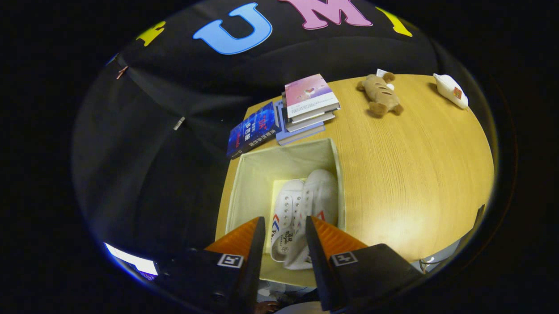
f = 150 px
the point at (173, 119) vs the open storage box at (239, 183) farther = point at (173, 119)
the point at (228, 133) depth from viewpoint (cm) = 104.0
the point at (269, 163) camera range (cm) = 33.9
the point at (204, 116) camera range (cm) = 88.3
